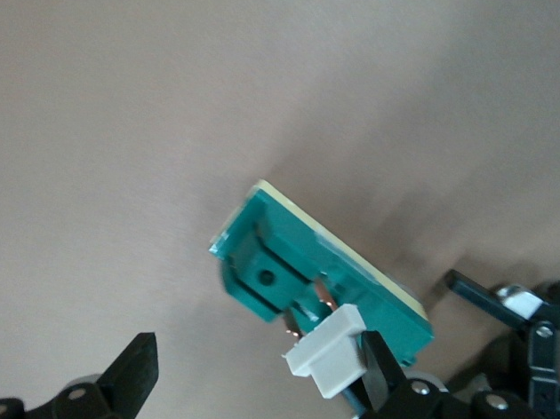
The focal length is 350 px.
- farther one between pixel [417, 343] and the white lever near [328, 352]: Pixel [417, 343]
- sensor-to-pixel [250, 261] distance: 0.157 metres
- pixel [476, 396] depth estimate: 0.098 metres
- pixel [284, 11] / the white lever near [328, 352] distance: 0.162 metres
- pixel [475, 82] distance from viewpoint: 0.165 metres
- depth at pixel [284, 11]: 0.167 metres
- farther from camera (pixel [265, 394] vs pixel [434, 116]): Pixel [265, 394]
